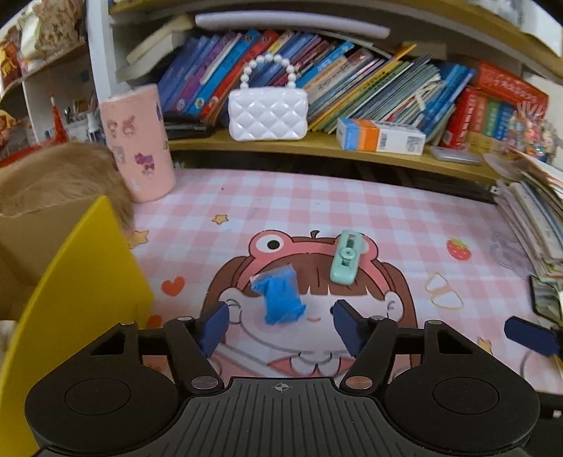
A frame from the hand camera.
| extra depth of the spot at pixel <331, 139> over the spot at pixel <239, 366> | 23.0 centimetres |
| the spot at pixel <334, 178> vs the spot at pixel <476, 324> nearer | the spot at pixel <476, 324> |
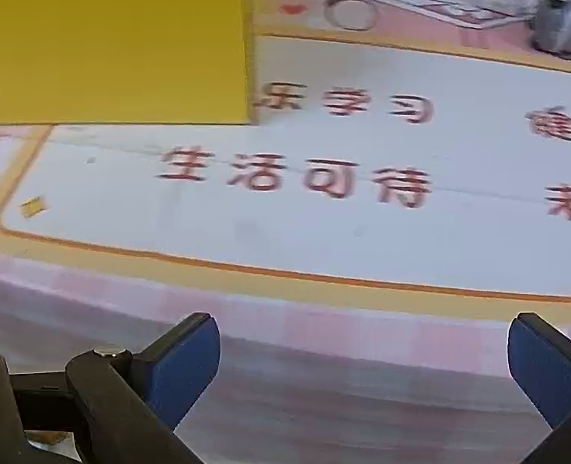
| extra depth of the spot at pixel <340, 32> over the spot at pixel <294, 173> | 8.9 centimetres |
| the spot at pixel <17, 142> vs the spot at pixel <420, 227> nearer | the spot at pixel <420, 227> |
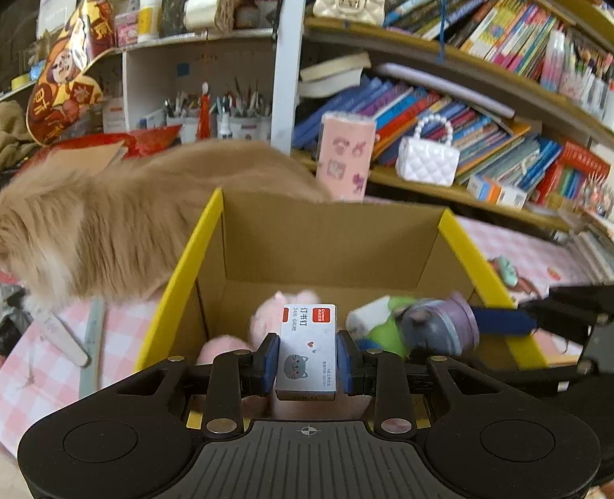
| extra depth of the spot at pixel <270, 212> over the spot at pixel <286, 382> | 17.1 centimetres |
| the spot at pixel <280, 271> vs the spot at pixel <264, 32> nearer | the spot at pixel <280, 271> |
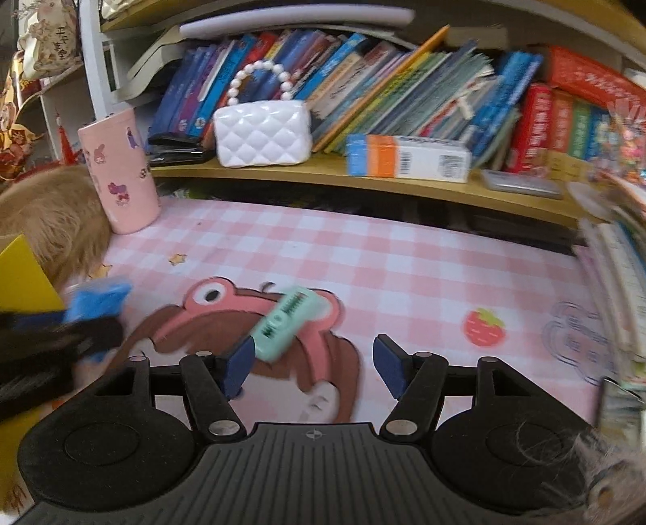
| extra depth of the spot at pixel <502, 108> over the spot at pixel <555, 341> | 9.6 centimetres |
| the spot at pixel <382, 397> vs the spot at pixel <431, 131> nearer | the spot at pixel <382, 397> |
